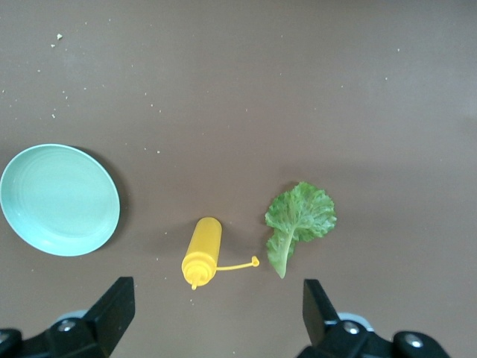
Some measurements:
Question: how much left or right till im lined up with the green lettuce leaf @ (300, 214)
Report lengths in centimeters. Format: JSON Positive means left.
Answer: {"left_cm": -11.9}

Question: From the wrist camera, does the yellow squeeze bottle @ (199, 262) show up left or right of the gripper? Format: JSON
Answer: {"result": "left"}

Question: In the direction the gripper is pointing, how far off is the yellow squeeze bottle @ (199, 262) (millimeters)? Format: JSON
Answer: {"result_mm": 209}

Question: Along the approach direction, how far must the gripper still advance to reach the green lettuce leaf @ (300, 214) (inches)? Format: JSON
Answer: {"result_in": 13.2}

